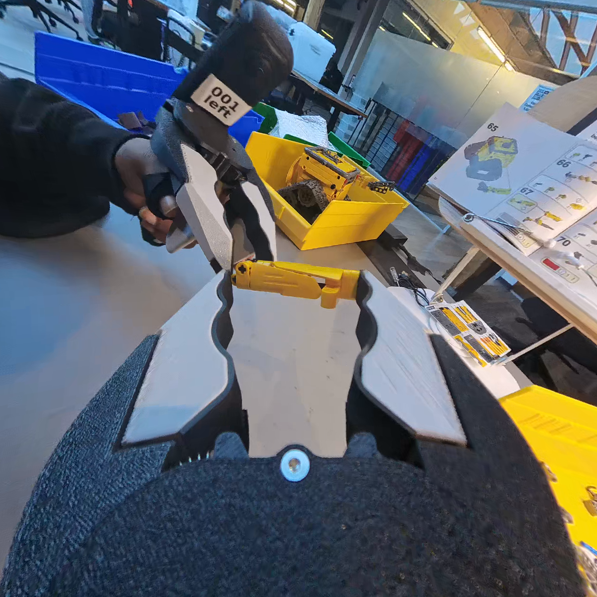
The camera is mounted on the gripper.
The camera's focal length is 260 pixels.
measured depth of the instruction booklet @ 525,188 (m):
0.325
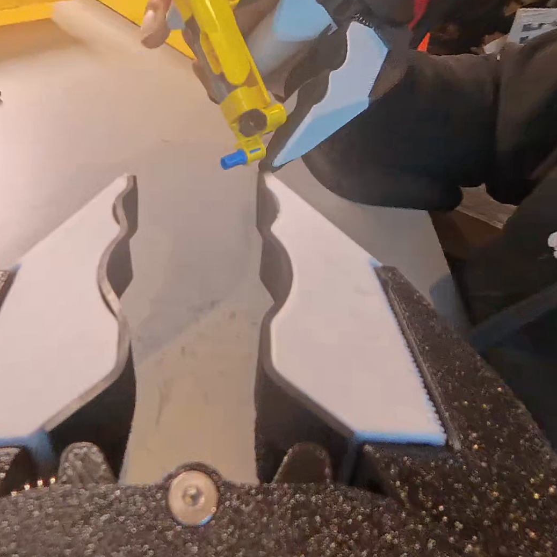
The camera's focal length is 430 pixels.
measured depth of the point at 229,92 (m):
0.140
